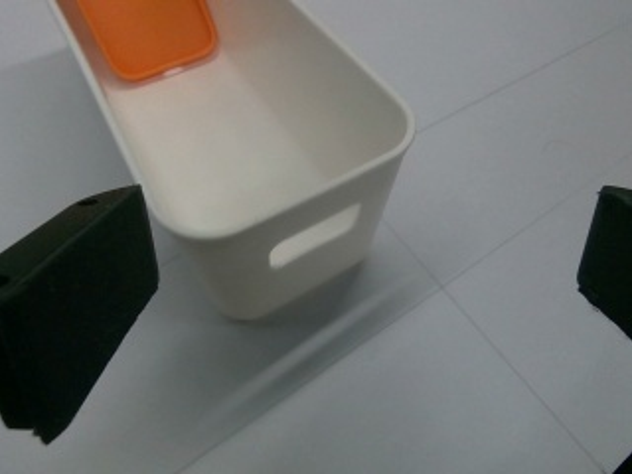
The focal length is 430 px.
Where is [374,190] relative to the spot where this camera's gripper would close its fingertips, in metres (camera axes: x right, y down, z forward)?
(0.011, -0.013, 0.054)

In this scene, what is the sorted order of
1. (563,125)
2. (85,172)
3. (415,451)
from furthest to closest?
(563,125) → (85,172) → (415,451)

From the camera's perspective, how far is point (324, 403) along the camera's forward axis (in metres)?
0.194

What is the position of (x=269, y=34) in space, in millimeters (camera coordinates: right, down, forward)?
(-25, -110, 235)

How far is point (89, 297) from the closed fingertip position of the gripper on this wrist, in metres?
0.061

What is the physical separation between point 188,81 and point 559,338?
279 millimetres

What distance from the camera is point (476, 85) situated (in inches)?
11.96

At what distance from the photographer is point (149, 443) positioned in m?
0.185

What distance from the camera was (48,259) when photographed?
0.064m

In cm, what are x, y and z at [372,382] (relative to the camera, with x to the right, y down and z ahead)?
(2.7, 6.8, 19.9)

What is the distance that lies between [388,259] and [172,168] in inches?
5.45

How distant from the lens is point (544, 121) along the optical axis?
0.938 feet

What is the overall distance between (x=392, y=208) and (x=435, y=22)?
190 millimetres

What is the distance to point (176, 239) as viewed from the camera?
13.7 cm

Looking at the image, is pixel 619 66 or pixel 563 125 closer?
pixel 563 125

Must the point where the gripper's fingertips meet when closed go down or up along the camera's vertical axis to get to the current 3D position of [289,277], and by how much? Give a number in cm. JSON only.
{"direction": "down", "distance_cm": 2.2}

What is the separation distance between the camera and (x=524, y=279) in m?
0.226

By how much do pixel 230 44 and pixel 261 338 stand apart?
20.4cm

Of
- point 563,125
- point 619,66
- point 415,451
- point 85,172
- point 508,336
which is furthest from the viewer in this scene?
point 619,66

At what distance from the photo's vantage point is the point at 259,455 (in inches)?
7.20

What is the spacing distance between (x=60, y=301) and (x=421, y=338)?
0.175m

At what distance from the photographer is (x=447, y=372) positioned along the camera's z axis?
0.201 m

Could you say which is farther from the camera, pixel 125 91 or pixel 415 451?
pixel 125 91

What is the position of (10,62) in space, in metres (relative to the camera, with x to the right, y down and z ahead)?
(-0.213, -0.123, 0.311)

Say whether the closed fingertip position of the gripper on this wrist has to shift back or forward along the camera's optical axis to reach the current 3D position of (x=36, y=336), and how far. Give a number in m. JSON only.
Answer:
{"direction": "back", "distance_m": 0.046}

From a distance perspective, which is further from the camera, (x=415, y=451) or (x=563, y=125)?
(x=563, y=125)

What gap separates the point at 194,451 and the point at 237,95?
0.216 metres
